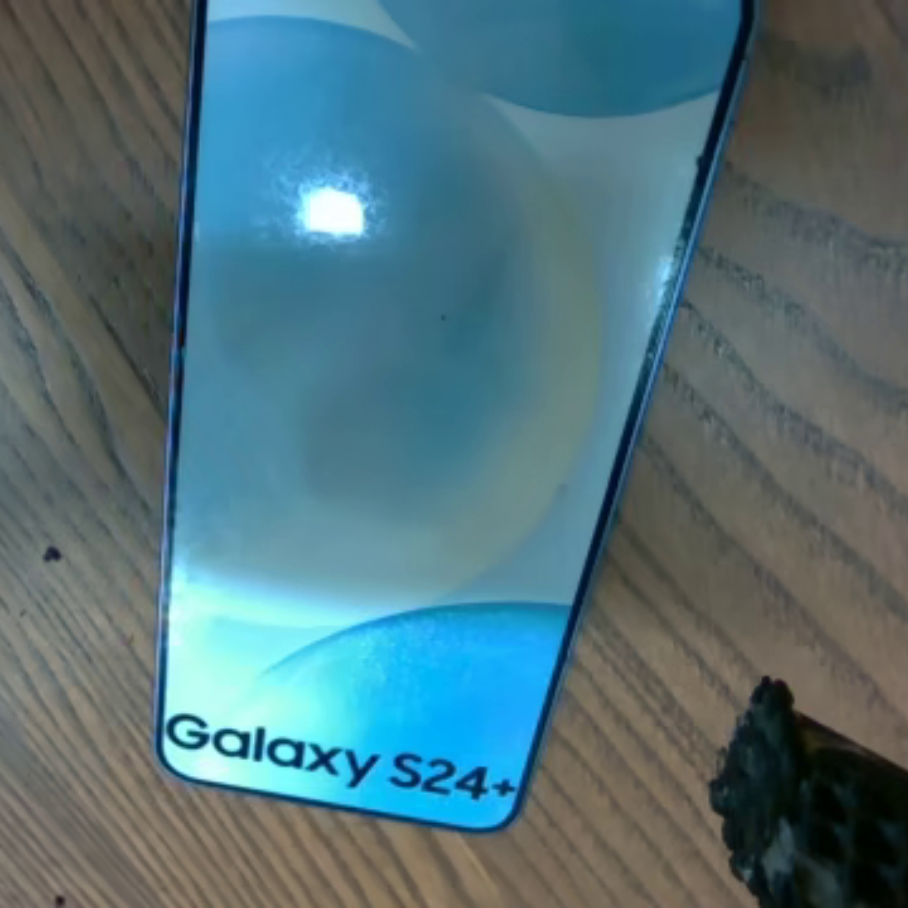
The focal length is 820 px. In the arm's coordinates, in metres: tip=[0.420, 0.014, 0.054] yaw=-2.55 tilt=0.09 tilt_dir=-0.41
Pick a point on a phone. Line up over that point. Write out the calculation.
Phone: pixel (455, 150)
Spot straight below the gripper: (363, 538)
Offset right in the image ≈ 0.013 m
Offset up in the image ≈ 0.064 m
Image right, in the arm's axes = (cos(yaw), sin(yaw)) = (cos(-2.55), sin(-2.55)) = (-0.830, -0.558)
Image up, in the arm's axes = (-sin(yaw), cos(yaw)) = (0.558, -0.830)
Move = offset right * image right + offset up * image up = 0.013 * (-0.830, -0.558) + 0.064 * (0.558, -0.830) = (0.025, -0.060) m
Target = tip + move = (0.420, 0.014) + (0.025, -0.060) = (0.445, -0.046) m
Distance to move = sqrt(0.025^2 + (-0.060)^2) = 0.065 m
Already lined up (within 0.02 m)? 0.065 >= 0.02, so no
